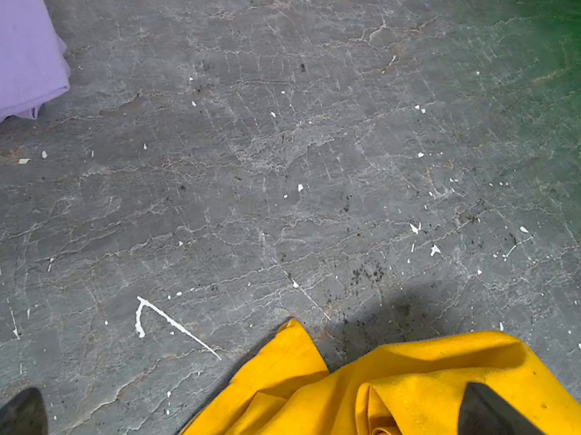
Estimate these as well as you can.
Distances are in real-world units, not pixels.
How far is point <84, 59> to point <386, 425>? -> 33.5 cm
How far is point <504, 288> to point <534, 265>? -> 4.7 cm
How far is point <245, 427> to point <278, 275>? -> 10.0 cm
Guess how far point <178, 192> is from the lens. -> 31.8 cm
